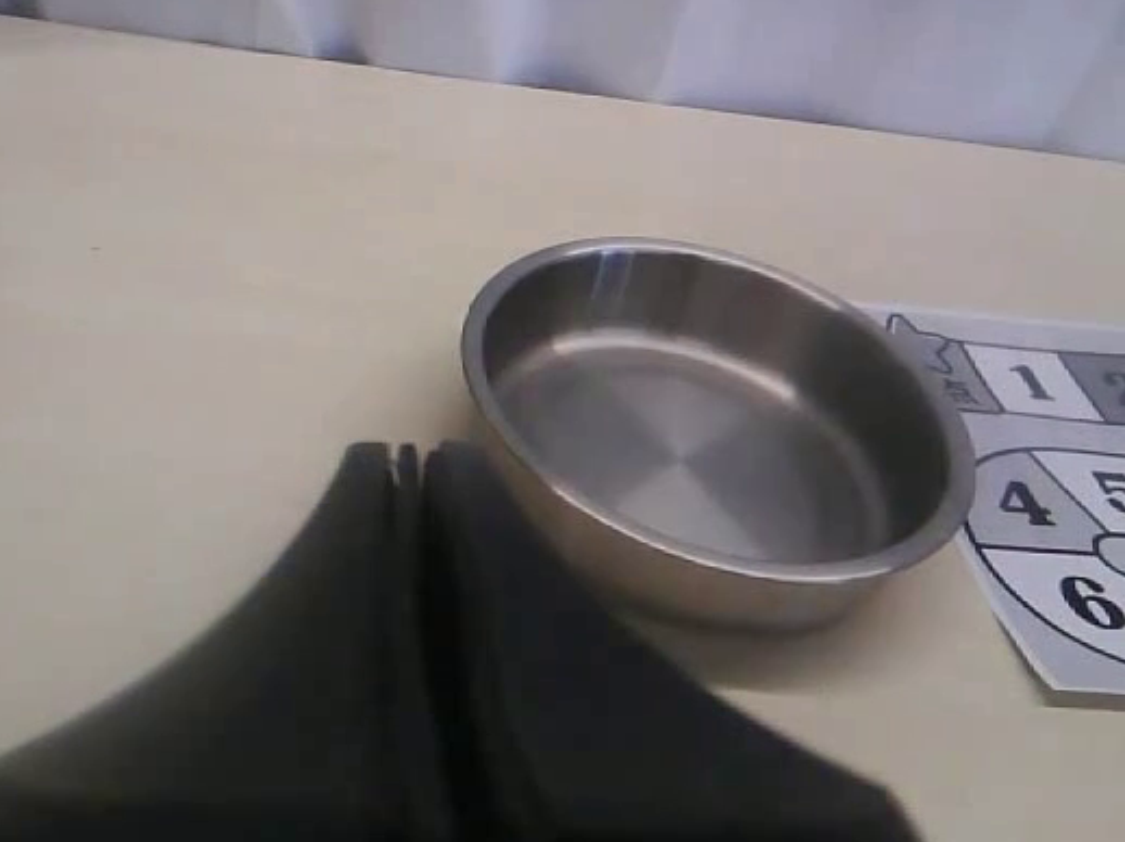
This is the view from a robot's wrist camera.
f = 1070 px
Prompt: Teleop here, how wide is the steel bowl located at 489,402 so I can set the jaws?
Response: Roughly 16.7 centimetres.

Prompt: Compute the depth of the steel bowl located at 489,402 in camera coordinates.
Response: Roughly 35.3 centimetres.

